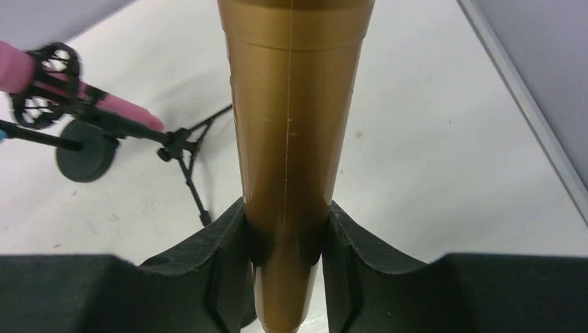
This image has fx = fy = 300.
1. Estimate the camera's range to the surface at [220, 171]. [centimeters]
Roughly 44 centimeters
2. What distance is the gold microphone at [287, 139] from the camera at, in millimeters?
Roughly 79 millimeters
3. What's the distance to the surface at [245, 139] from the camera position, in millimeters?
Roughly 84 millimeters
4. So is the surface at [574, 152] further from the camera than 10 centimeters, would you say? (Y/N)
Y
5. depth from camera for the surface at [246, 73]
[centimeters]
Roughly 7 centimeters
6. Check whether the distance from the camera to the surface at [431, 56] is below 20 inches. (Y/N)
Y
